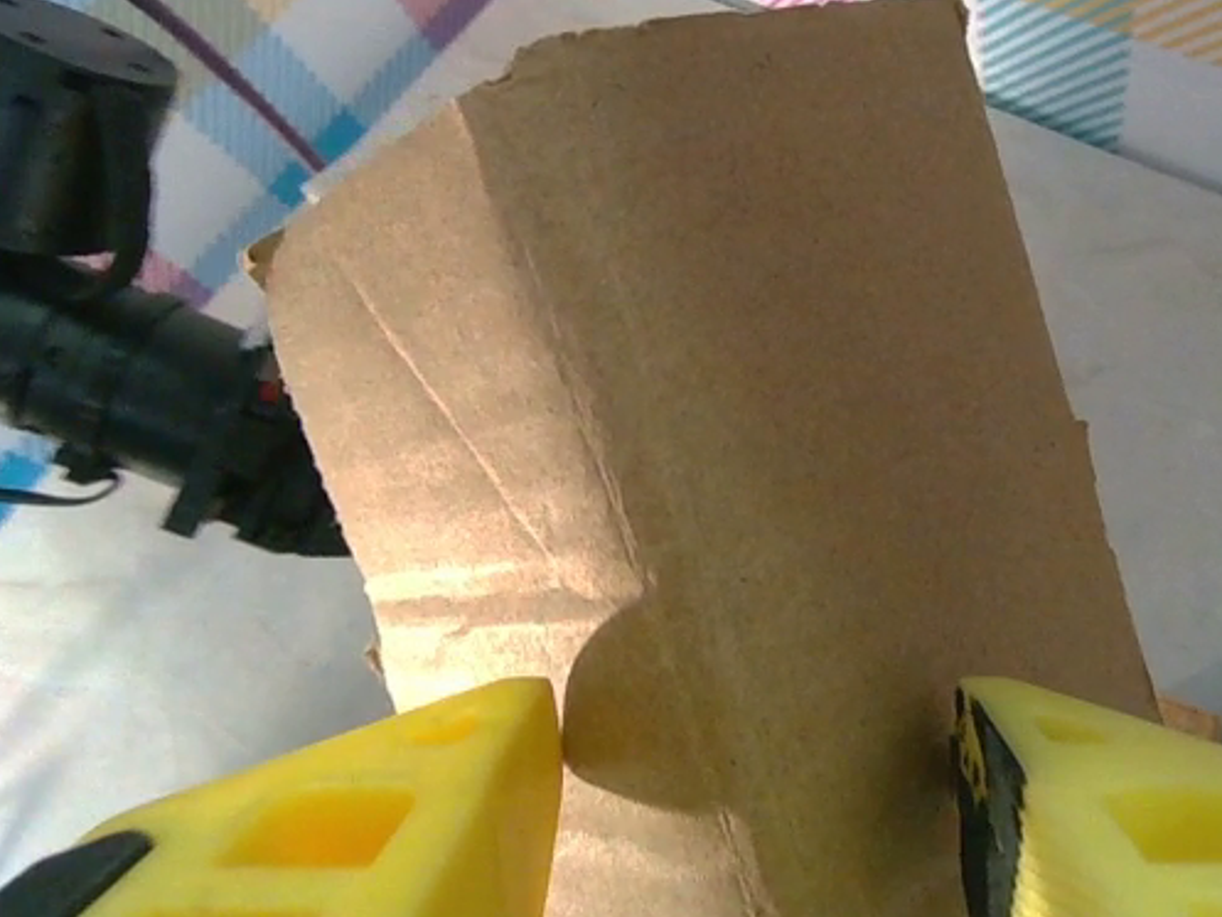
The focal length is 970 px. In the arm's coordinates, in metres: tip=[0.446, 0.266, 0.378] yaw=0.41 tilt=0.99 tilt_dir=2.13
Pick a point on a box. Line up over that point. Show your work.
Box: pixel (701, 387)
Going straight down, the gripper lands at: (754, 729)
Offset right in the picture ~ 0.001 m
Offset up in the picture ~ 0.026 m
Picture right, in the arm's axes = (cos(yaw), sin(yaw)) = (cos(0.41), sin(0.41)) = (0.917, 0.399)
Picture up, in the arm's axes = (-sin(yaw), cos(yaw)) = (-0.399, 0.917)
Move = offset right * picture right + offset up * picture up = 0.001 * (0.917, 0.399) + 0.026 * (-0.399, 0.917) = (-0.009, 0.024) m
Goal = tip + move = (0.446, 0.266) + (-0.009, 0.024) = (0.437, 0.290) m
Distance to move = sqrt((-0.009)**2 + 0.024**2) = 0.026 m
Already lined up (within 0.02 m)? 0.026 >= 0.02, so no
